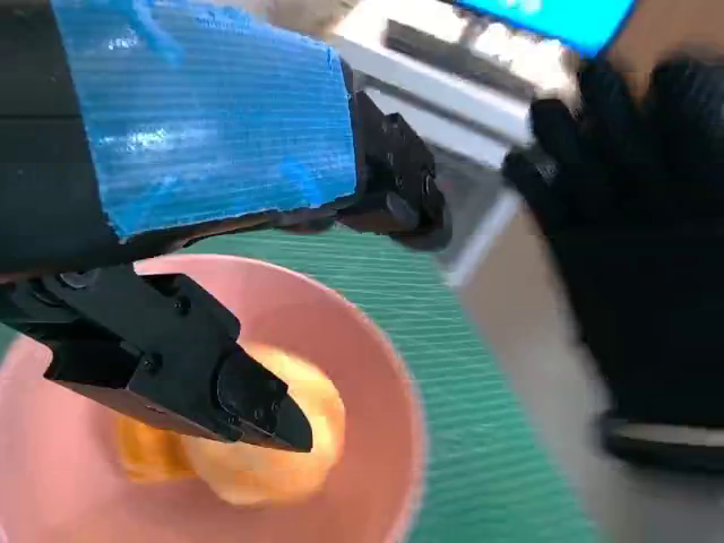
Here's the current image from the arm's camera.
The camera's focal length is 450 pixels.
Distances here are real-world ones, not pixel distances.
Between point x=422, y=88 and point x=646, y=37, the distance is 227.1 cm.
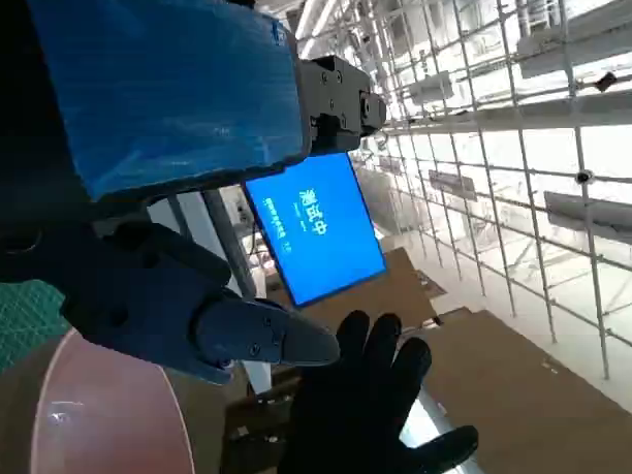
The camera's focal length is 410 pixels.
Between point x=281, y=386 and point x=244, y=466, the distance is 59.1 cm.
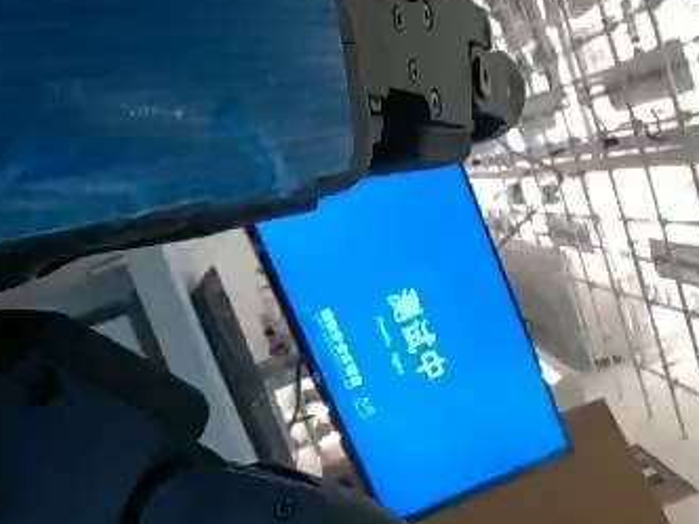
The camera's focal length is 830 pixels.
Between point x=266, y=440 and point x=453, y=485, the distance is 32.1 cm.
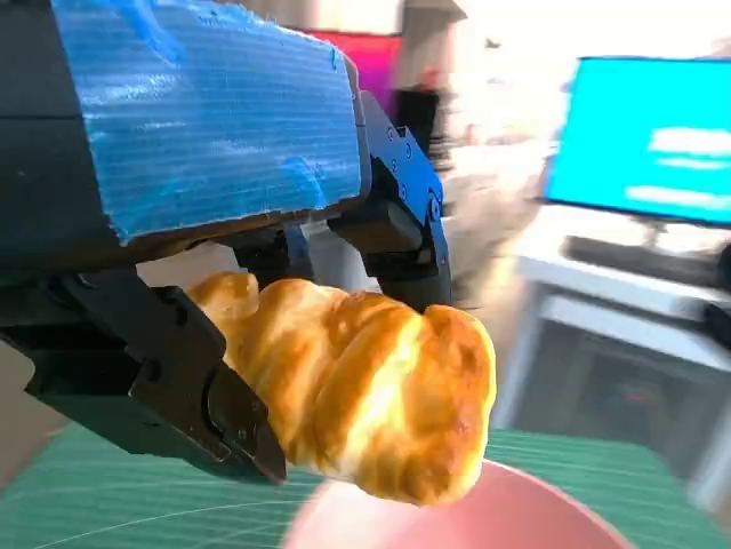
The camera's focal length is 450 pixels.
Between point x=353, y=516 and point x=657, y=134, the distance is 106.7 cm.
